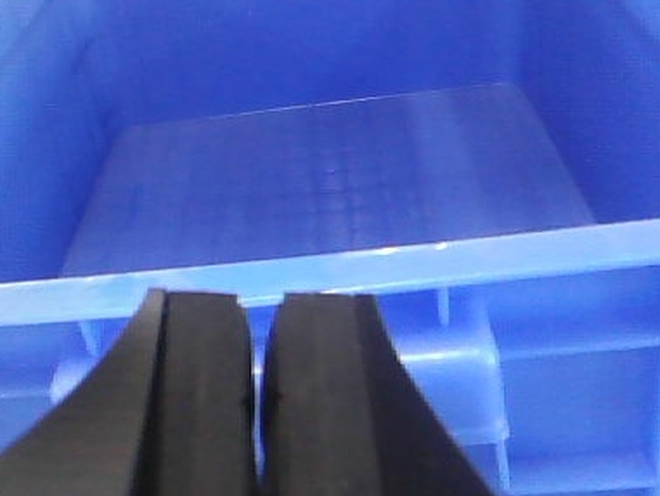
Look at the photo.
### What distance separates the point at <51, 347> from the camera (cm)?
22.0

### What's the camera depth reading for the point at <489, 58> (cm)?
58.9

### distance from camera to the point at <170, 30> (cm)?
58.4

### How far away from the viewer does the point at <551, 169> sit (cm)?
50.4

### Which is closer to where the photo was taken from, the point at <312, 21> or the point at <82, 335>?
point at <82, 335>

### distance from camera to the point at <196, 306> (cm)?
11.0

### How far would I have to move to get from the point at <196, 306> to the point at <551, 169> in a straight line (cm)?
42.2

